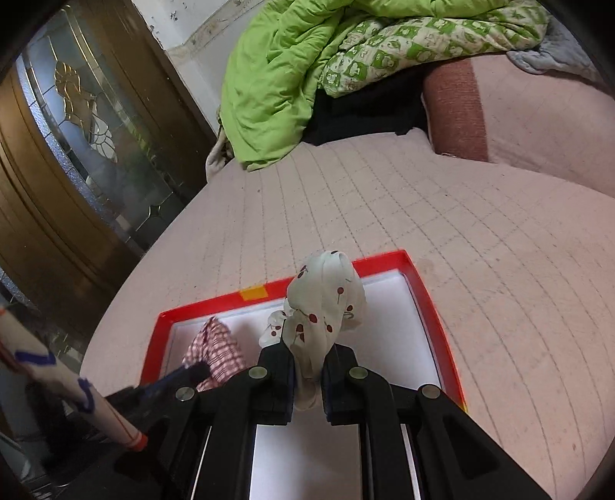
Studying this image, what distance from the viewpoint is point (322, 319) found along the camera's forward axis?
87mm

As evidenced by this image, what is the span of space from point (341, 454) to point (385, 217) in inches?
8.81

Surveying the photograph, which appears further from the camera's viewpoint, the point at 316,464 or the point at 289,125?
the point at 289,125

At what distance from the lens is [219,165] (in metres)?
0.625

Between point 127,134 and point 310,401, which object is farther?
point 127,134

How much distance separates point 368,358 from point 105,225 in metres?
0.896

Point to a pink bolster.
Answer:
[518, 115]

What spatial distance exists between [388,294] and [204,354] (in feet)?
0.474

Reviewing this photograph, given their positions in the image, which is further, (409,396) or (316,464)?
(316,464)

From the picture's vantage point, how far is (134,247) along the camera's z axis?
0.716 metres

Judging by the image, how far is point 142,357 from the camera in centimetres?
23.3

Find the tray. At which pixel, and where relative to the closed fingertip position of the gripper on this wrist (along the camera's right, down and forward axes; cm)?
(397, 327), offset (6.7, 0.8, 2.9)

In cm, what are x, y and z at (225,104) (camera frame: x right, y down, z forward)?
(-19.5, -40.3, 46.5)

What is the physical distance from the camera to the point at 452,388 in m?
0.102

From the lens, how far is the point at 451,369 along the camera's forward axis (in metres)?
0.107

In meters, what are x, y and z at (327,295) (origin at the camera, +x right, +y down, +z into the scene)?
(0.009, 0.012, 0.094)

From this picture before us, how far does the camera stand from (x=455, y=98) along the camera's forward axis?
0.240m

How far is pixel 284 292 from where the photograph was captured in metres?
0.205

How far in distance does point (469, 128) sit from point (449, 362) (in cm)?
35.1

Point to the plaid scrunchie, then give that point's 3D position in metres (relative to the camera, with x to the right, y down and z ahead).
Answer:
(215, 350), at (-0.055, 0.053, 0.134)
